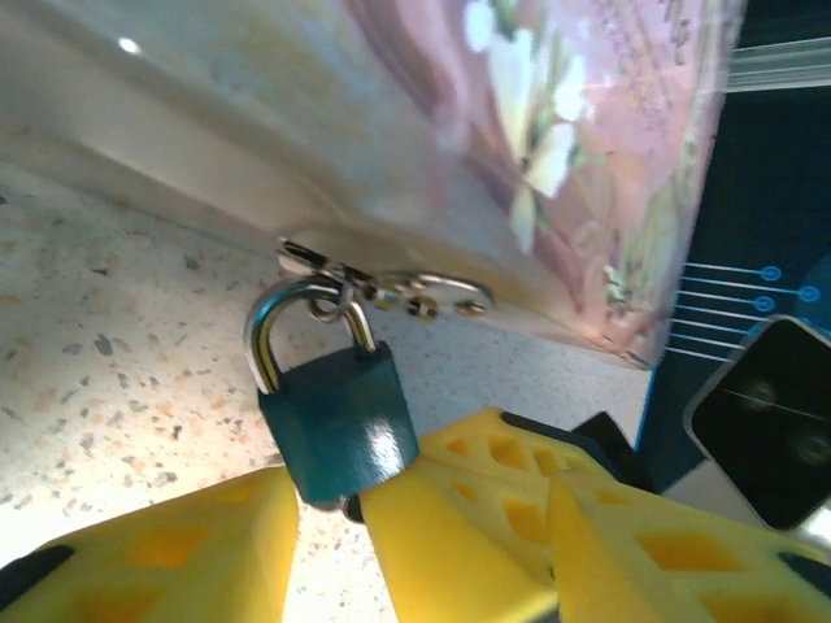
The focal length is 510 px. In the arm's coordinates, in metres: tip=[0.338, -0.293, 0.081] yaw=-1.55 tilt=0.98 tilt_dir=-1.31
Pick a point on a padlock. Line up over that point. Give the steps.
Padlock: pixel (340, 418)
Where the gripper would land: (210, 401)
Gap right in the image ≈ -0.011 m (as if seen from straight overhead; perspective puts the point's pixel right of the landing spot)
Gap up in the image ≈ 0.017 m (as if seen from straight overhead; perspective puts the point's pixel below the landing spot)
Image right, in the arm's axes = (cos(yaw), sin(yaw)) = (cos(-1.55), sin(-1.55)) = (0.021, -1.000)
Image up, in the arm's axes = (-sin(yaw), cos(yaw)) = (1.000, 0.021)
Move = gap right · image right + gap up · image up = -0.011 · (0.021, -1.000) + 0.017 · (1.000, 0.021) = (0.017, 0.011) m
New position = tip + move = (0.338, -0.293) + (0.017, 0.011) = (0.355, -0.282) m
Length of the move = √(0.017² + 0.011²) = 0.02025 m
Lined up before moving (within 0.02 m)? 0.02025 ≥ 0.02, so no
